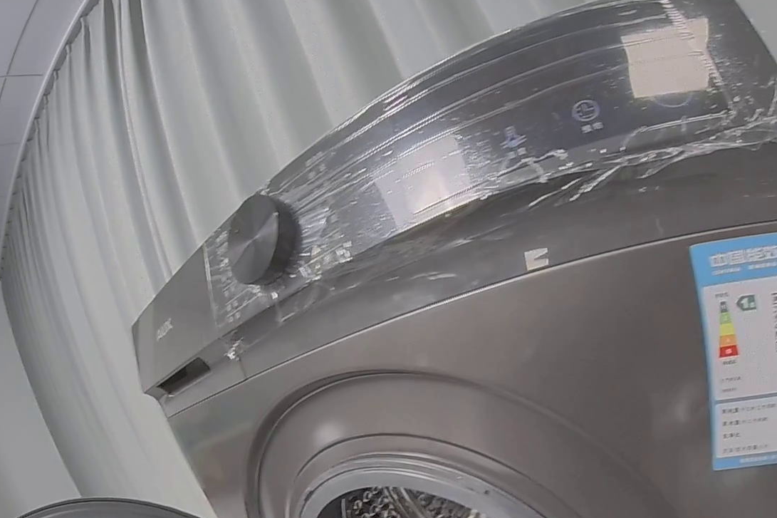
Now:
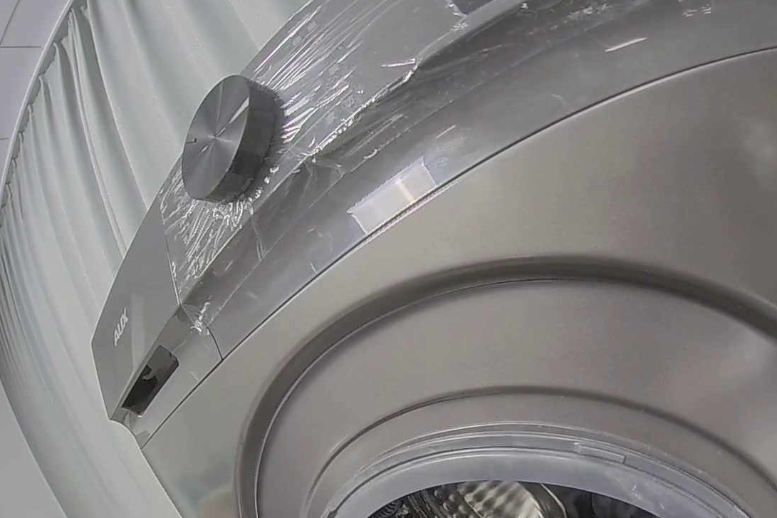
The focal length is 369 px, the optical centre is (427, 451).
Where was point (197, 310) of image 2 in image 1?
[231, 344]
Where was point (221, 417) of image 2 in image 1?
[240, 414]
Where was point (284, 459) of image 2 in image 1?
[282, 450]
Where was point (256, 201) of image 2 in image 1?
[281, 292]
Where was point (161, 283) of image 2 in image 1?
[201, 309]
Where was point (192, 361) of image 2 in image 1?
[222, 373]
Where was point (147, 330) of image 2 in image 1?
[187, 341]
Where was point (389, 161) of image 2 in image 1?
[363, 294]
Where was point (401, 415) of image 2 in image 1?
[361, 438]
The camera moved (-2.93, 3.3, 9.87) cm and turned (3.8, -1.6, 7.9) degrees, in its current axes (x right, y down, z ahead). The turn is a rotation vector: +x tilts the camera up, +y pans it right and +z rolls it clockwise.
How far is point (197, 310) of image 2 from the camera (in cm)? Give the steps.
Same point in image 1: (231, 344)
Lens distortion: too large to triangulate
Depth ≈ 18.2 cm
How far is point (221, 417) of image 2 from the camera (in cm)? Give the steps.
Same point in image 1: (240, 414)
Lens distortion: too large to triangulate
Depth ≈ 22.3 cm
